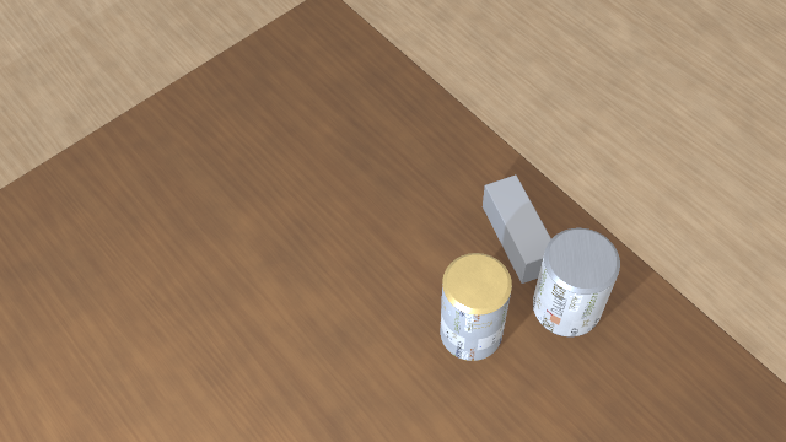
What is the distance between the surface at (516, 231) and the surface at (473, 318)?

Approx. 6 in

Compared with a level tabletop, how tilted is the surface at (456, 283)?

Approx. 0 deg

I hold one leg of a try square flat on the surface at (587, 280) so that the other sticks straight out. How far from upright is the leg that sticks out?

Approx. 0 deg

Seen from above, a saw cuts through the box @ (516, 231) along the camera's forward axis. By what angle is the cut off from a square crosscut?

Approx. 69 deg

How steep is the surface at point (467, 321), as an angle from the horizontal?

Approx. 90 deg

